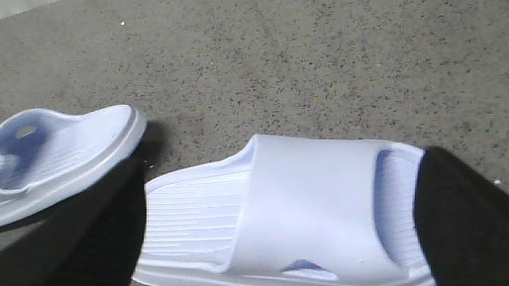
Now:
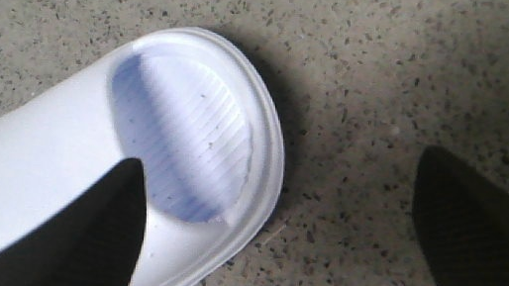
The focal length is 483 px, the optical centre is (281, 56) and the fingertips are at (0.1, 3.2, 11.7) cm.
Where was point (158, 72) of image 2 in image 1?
[398, 167]
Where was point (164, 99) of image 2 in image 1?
[394, 182]
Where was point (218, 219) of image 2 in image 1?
[405, 269]
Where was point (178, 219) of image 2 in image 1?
[386, 252]
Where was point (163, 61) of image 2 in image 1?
[403, 162]
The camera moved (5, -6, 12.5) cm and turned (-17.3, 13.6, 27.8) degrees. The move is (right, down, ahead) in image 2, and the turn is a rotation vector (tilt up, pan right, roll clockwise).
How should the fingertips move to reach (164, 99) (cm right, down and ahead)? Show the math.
In image 1: (394, 182)
Lens distortion: small
Corrected for the turn = (394, 182) rotated by (17.3, -13.6, -27.8) degrees = (289, 0)
Shift in x = 289 - 164 = 125 px
Pixels from centre = 289 - 281 = 8 px
Depth = (focal length · move right - pixels from centre · move ahead) / shift = (483 · 5 - 8 · 12.5) / 125 = (2415 - 100) / 125 = 2315 / 125 = 18.5 cm
Right of the camera = (x - centre x) · depth / focal length = (164 - 281) · 18.5 / 483 = -4.5 cm
Down from the camera = (y - centre y) · depth / focal length = (99 - 56) · 18.5 / 483 = 1.6 cm
From the fingertips = (right, down, depth) - fingertips = (-4.5, 1.6, 18.5) - (0.1, 3.2, 11.7) = (-4.6, -1.6, 6.8) cm
If I closed now, would that point be between the fingertips? no
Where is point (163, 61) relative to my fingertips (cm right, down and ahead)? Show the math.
In image 1: (403, 162)
Lens distortion: small
Corrected for the turn = (403, 162) rotated by (17.3, -13.6, -27.8) degrees = (288, -21)
Shift in x = 288 - 163 = 125 px
Pixels from centre = 288 - 281 = 7 px
Depth = (focal length · move right - pixels from centre · move ahead) / shift = (483 · 5 - 7 · 12.5) / 125 = (2415 - 87.5) / 125 = 2327.5 / 125 = 18.6 cm
Right of the camera = (x - centre x) · depth / focal length = (163 - 281) · 18.6 / 483 = -4.5 cm
Down from the camera = (y - centre y) · depth / focal length = (61 - 56) · 18.6 / 483 = 0.2 cm
From the fingertips = (right, down, depth) - fingertips = (-4.5, 0.2, 18.6) - (0.1, 3.2, 11.7) = (-4.6, -3.0, 6.9) cm
If I closed now, would that point be between the fingertips? no
